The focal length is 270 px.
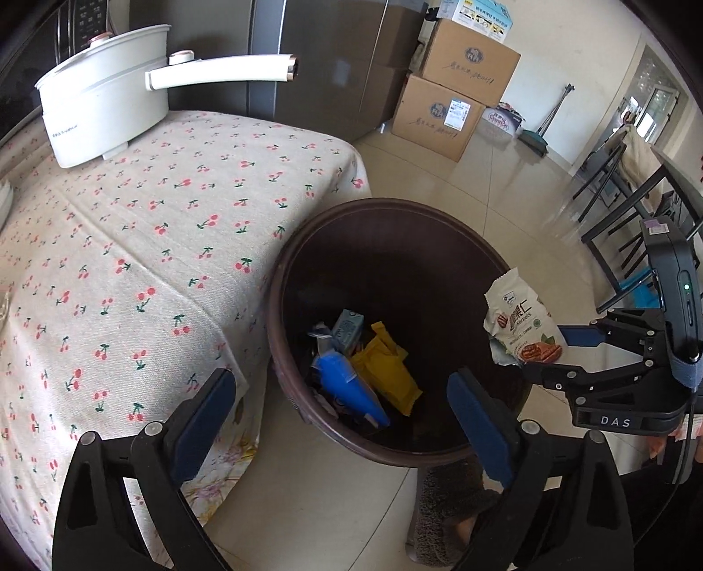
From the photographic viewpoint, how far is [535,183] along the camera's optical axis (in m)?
1.24

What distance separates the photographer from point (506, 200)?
38.36 inches

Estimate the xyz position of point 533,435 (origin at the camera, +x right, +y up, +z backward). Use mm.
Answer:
(57, -42, -58)

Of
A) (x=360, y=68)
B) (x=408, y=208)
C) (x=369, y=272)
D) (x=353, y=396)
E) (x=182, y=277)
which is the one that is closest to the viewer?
(x=182, y=277)

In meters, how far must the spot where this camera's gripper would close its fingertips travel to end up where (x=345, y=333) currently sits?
0.27

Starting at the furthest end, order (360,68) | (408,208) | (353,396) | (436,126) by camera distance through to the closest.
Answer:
(436,126), (360,68), (353,396), (408,208)

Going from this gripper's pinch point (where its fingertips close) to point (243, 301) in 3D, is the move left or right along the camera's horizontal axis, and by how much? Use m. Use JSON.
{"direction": "left", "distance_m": 0.067}

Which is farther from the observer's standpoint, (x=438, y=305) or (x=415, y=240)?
(x=438, y=305)

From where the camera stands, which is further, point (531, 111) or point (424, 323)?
point (531, 111)

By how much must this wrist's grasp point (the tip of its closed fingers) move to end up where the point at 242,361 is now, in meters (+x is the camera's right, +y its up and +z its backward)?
(-0.080, -0.017, -0.068)

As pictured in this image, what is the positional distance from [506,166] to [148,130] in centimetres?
165.0

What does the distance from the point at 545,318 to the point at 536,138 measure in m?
2.53

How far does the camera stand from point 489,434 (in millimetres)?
68

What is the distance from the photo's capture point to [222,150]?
0.818 feet

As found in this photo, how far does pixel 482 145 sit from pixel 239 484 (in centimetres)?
187.0

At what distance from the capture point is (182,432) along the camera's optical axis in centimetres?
6.3

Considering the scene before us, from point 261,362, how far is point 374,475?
30.5 cm

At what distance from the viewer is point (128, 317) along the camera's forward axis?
0.13 m

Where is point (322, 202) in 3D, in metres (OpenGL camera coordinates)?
(-0.020, 0.089, -0.244)

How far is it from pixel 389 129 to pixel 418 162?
0.27 meters

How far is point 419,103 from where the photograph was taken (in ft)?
2.85

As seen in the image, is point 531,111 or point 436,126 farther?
point 531,111

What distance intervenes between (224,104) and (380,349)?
0.56m

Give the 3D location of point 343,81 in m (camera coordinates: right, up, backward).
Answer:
(0.000, 0.551, -0.531)

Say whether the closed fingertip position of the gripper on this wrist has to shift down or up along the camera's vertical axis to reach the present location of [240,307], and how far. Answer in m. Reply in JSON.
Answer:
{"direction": "up", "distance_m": 0.027}

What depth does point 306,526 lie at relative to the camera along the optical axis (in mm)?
310

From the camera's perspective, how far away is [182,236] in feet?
0.57
